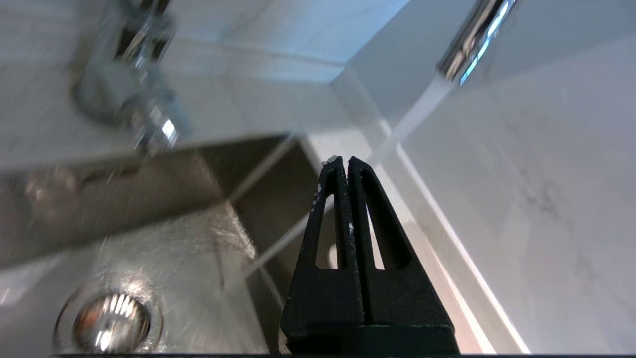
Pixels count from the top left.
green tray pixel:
not in the image
